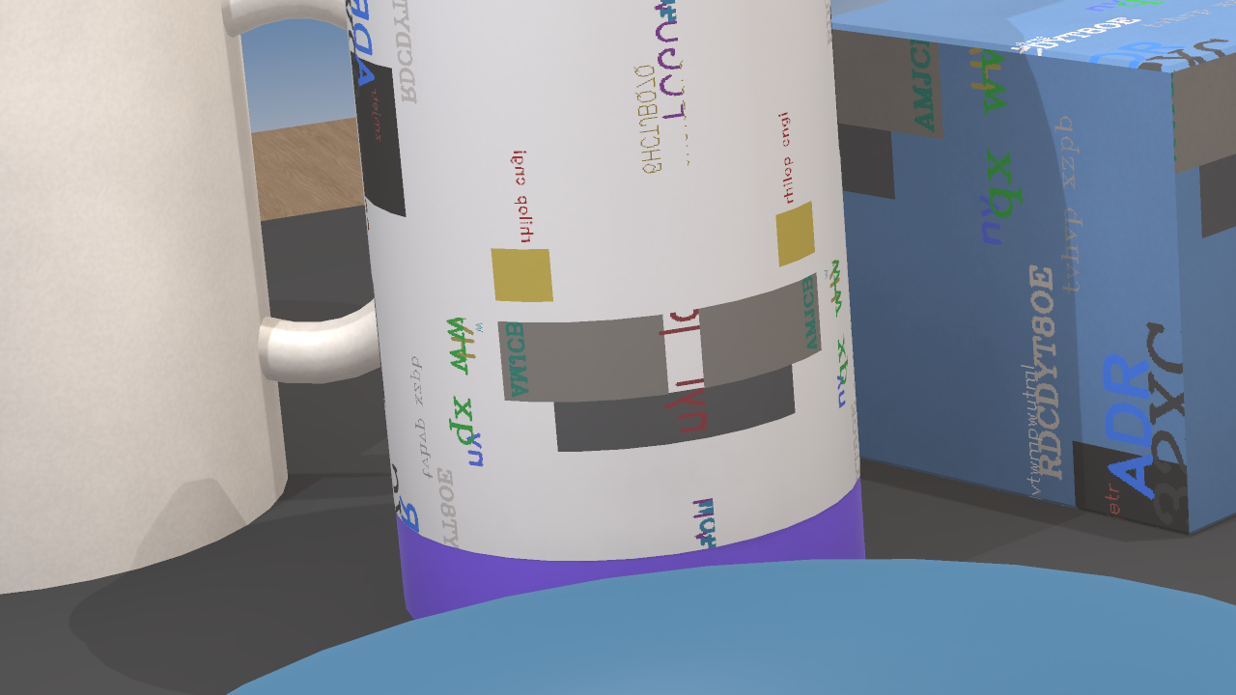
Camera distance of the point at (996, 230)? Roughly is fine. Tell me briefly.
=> Around 60 cm.
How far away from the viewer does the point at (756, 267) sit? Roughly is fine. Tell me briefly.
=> Estimated at 55 cm.
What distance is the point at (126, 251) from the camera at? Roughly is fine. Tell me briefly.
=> Around 60 cm.
